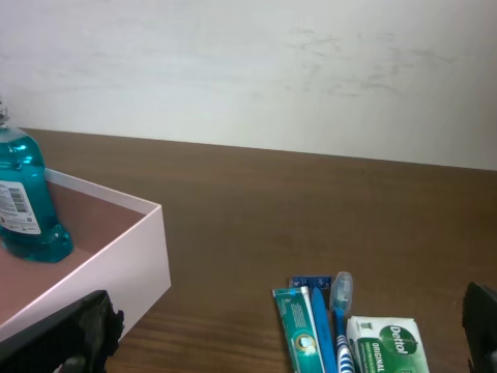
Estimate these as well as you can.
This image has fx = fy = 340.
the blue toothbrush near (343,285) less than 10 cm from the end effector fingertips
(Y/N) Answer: N.
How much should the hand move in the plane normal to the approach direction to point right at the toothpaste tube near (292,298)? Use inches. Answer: Shift 0.6 in to the right and 5.9 in down.
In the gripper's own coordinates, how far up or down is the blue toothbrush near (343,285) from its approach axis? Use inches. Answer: The gripper's vertical error to the blue toothbrush near (343,285), expressed in its own frame, is 5.5 in down.
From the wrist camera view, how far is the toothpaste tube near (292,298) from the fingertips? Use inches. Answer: I'd put it at 8.7 in.
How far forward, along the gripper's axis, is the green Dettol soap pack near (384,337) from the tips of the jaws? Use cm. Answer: Something like 11.0 cm.
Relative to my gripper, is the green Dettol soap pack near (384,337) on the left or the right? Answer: Right.
